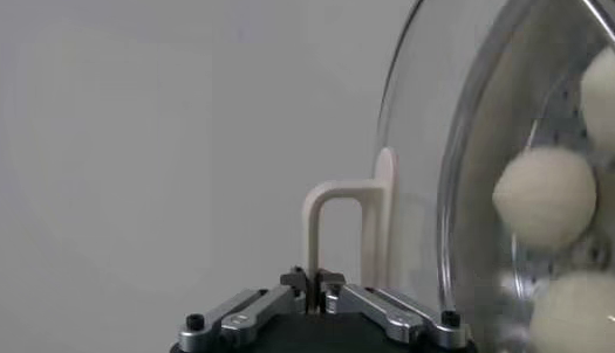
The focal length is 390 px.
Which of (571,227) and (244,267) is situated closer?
(571,227)

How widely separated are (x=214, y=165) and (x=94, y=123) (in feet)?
0.572

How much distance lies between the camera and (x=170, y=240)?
520 mm

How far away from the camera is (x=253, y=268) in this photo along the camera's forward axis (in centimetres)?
52.6

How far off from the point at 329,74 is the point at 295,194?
0.551 ft

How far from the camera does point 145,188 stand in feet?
1.694

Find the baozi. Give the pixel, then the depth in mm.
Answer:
(545, 198), 280 mm

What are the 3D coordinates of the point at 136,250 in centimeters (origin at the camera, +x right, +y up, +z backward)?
(-23.7, -10.3, -51.9)

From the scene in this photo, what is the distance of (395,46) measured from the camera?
518mm

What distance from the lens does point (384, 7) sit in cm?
52.0

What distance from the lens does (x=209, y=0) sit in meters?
0.512

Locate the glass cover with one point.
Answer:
(463, 144)

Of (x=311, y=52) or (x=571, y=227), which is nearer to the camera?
(x=571, y=227)

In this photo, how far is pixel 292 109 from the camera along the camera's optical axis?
0.521 metres

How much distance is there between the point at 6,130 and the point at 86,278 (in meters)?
0.231

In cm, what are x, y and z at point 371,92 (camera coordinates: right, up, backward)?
(8.6, 11.2, -52.3)

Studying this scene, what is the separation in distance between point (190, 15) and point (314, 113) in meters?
0.212

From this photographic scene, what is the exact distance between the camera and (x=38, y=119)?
19.97 inches
